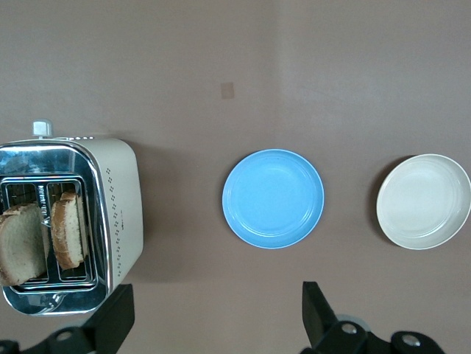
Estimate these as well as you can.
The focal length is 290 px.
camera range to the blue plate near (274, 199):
567 mm
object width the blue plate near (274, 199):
199 mm
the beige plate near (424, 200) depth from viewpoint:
573 mm
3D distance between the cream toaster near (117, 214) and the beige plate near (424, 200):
577 mm
